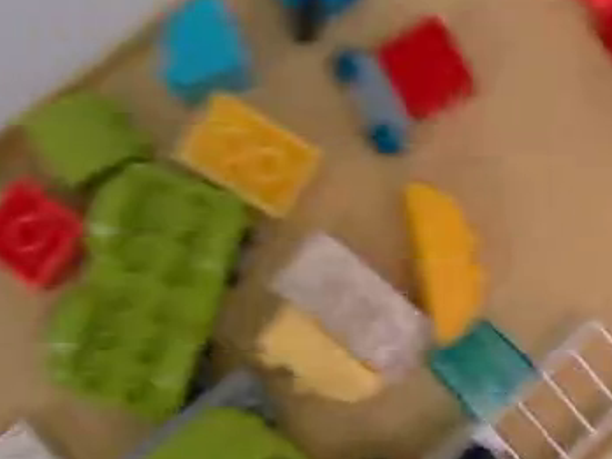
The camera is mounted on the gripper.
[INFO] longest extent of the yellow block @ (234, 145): 5 centimetres
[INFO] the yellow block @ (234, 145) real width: 3 centimetres
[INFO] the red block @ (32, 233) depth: 27 centimetres
